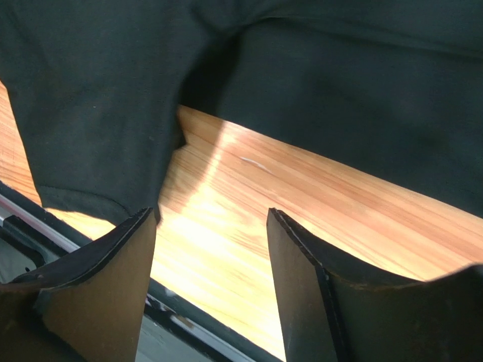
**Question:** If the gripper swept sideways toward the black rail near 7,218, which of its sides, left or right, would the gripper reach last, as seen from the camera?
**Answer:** Left.

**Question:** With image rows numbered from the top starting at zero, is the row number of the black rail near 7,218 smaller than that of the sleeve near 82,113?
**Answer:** No.

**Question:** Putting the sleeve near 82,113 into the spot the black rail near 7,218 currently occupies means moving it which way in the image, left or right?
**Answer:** Left.

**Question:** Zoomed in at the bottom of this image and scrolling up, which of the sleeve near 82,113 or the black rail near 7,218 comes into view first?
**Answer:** The black rail.

